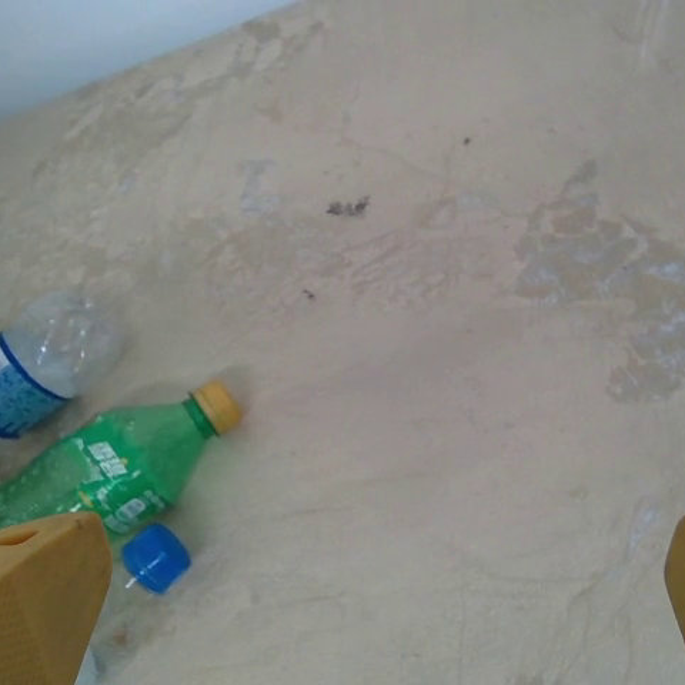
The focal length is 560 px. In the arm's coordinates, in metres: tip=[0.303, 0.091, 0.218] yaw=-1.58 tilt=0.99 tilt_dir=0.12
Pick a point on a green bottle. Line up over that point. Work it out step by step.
Green bottle: pixel (124, 467)
Going straight down, the gripper lands at: (473, 613)
Gap right in the picture ≈ -0.169 m
Gap up in the picture ≈ 0.065 m
Picture right, in the arm's axes = (cos(yaw), sin(yaw)) = (cos(-1.58), sin(-1.58)) = (-0.009, -1.000)
Picture up, in the arm's axes = (-sin(yaw), cos(yaw)) = (1.000, -0.009)
Move = gap right · picture right + gap up · picture up = -0.169 · (-0.009, -1.000) + 0.065 · (1.000, -0.009) = (0.067, 0.168) m
New position = tip + move = (0.303, 0.091) + (0.067, 0.168) = (0.370, 0.259) m
Length of the move = √(0.067² + 0.168²) = 0.181 m
Lined up already (within 0.02 m)? 0.181 ≥ 0.02, so no
